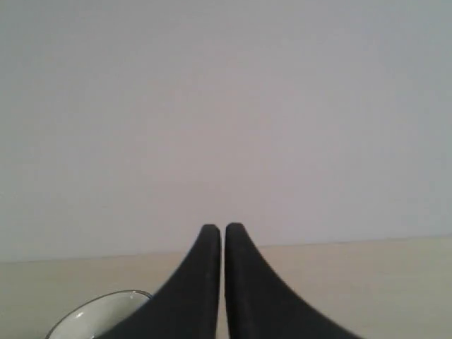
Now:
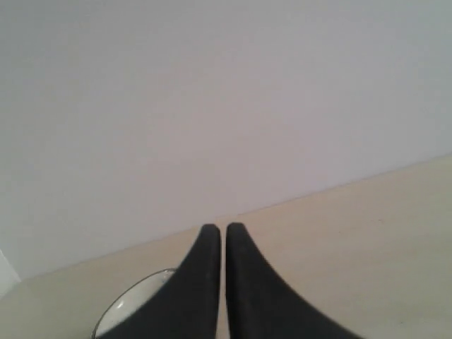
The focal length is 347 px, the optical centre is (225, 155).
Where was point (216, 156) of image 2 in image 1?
[208, 186]
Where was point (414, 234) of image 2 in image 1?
[385, 308]
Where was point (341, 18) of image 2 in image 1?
[356, 87]
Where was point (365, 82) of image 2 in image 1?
[365, 151]
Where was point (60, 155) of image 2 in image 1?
[55, 149]
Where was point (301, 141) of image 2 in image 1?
[293, 191]
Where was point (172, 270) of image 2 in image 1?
[141, 292]
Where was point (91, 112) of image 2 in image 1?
[98, 115]
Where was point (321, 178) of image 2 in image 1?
[305, 231]
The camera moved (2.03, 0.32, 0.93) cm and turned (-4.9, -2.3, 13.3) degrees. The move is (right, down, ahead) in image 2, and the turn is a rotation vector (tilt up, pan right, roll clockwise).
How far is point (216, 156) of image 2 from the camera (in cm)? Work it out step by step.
In image 1: (208, 186)
Lens distortion: small
Without the rotation = (208, 186) rotated by (4.9, 2.3, -13.3) degrees = (226, 158)
Parallax in x = 226 − 216 = 10 px
Pixels from centre = 226 − 225 = 1 px
Depth = (focal length × move right − pixels from centre × move ahead) ÷ parallax = (347 × 2.03 − 1 × 0.93) ÷ 10 = (704.41 − 0.93) ÷ 10 = 703.48 ÷ 10 = 70.3 cm
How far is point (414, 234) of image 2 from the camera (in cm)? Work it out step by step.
In image 1: (385, 308)
Lens distortion: small
Without the rotation = (385, 308) rotated by (4.9, 2.3, -13.3) degrees = (425, 235)
Parallax in x = 425 − 414 = 11 px
Pixels from centre = 425 − 225 = 200 px
Depth = (focal length × move right − pixels from centre × move ahead) ÷ parallax = (347 × 2.03 − 200 × 0.93) ÷ 11 = (704.41 − 186) ÷ 11 = 518.41 ÷ 11 = 47.1 cm
